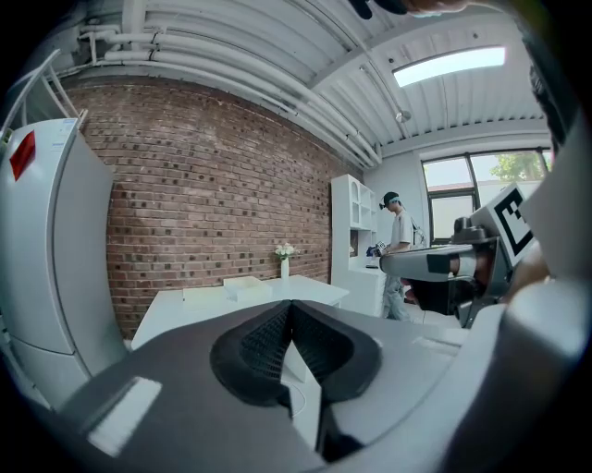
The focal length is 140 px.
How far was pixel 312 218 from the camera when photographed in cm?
157.2

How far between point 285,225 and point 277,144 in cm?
83.8

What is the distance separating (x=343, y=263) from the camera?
1.575m

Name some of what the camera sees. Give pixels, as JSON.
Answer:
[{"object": "box", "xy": [249, 288]}]

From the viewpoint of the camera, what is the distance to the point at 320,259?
1.672 meters

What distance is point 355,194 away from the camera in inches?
65.06

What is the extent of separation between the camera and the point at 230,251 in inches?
39.91

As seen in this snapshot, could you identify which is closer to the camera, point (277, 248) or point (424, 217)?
point (277, 248)

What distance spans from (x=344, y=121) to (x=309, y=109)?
0.446 meters

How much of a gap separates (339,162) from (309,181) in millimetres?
881

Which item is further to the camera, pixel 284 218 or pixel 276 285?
pixel 284 218

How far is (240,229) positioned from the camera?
1060 millimetres

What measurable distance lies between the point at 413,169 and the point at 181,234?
3217 mm

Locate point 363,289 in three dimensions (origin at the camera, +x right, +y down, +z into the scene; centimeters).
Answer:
(75.5, 60.1, 137.8)

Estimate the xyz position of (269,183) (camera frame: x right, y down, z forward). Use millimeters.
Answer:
(-223, -473, 1223)

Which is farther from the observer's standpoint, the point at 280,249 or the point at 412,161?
the point at 412,161

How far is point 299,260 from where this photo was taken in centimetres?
145.2

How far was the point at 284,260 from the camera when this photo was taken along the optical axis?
1232mm
